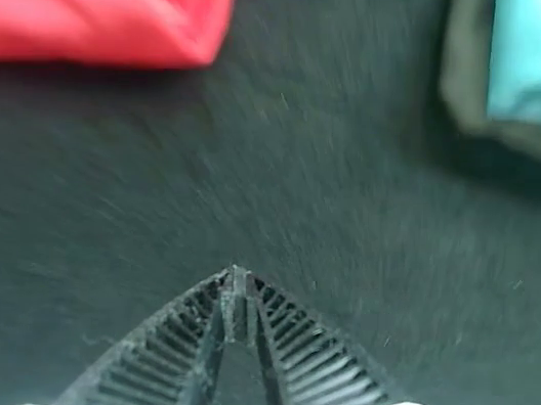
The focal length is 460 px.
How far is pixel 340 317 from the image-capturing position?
213 mm

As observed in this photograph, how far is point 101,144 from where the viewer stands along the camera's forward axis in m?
0.205

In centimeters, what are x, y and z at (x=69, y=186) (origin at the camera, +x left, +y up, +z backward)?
(8.9, 0.7, -20.4)

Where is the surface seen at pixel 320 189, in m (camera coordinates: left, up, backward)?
(-0.023, 0.006, -0.213)

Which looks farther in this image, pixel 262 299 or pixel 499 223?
pixel 499 223

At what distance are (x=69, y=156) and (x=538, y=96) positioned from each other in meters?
0.187

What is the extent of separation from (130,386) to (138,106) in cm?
14.7

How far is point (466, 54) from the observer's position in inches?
7.89

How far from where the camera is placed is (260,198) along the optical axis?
0.691 ft

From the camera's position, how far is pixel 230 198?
0.687 feet

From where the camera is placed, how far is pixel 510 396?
0.220 m

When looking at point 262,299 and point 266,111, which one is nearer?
point 262,299

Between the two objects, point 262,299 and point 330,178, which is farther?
point 330,178

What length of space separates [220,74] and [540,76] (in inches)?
4.91

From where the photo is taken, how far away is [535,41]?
16.9 cm

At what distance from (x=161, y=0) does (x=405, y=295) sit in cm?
16.3

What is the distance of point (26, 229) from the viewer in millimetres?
202

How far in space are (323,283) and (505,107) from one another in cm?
10.3

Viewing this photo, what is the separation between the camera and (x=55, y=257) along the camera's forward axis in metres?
0.203

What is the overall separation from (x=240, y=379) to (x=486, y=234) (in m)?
0.131

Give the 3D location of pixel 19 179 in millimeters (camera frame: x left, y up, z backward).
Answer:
(110, 10, -202)
